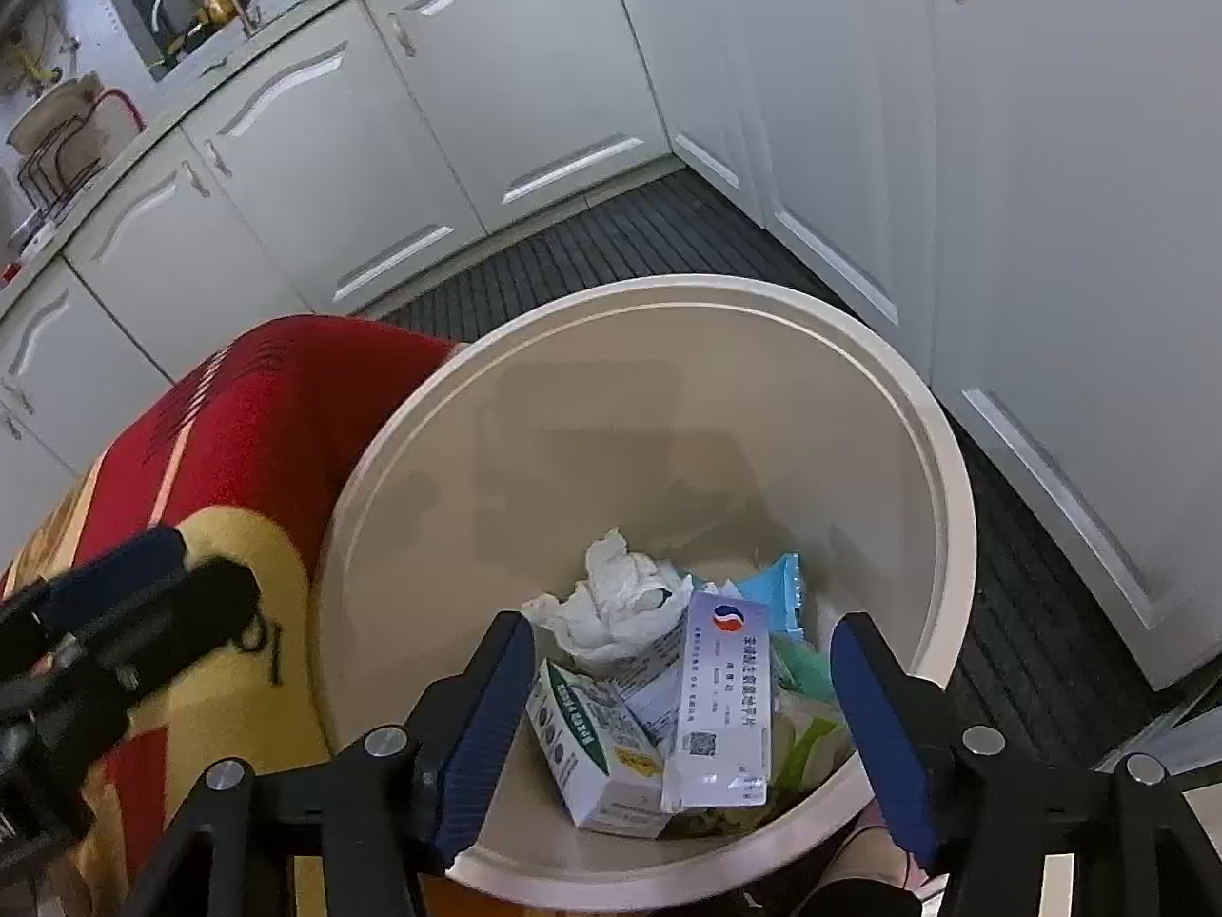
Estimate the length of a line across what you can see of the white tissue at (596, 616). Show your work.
True size ~ 8.6 cm
Endpoints: (561, 648), (658, 562)
Size in the image = sqrt((658 - 561)**2 + (648 - 562)**2) = 130 px
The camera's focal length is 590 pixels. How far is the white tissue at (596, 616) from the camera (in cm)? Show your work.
Distance from the camera = focal length * true size / size in the image = 590 * 8.6 / 130 = 39.0 cm
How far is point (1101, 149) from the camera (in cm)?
25.3
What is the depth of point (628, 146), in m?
1.170
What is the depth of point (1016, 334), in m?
0.455
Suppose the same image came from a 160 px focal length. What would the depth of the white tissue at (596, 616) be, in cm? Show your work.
Distance from the camera = focal length * true size / size in the image = 160 * 8.6 / 130 = 10.6 cm
